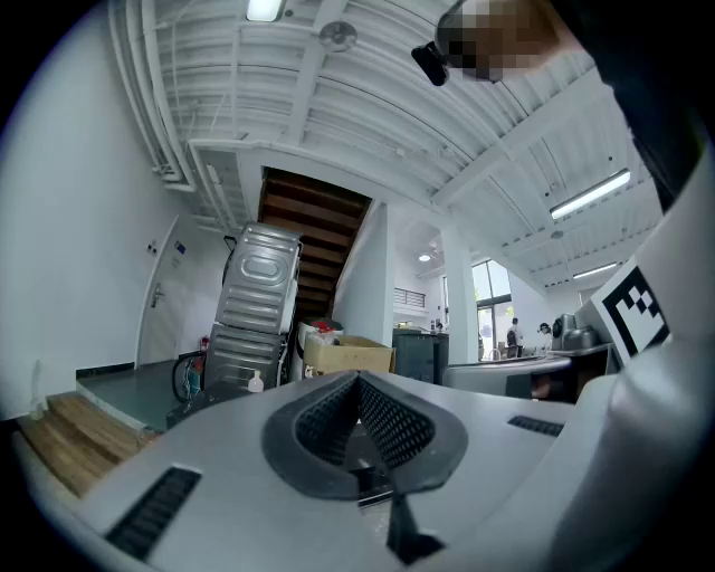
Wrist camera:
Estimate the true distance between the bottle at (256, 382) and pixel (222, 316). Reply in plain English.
~0.56 meters
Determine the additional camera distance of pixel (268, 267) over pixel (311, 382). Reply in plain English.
Roughly 1.09 meters.
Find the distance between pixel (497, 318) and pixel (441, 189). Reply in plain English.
I'd say 3.91 meters.
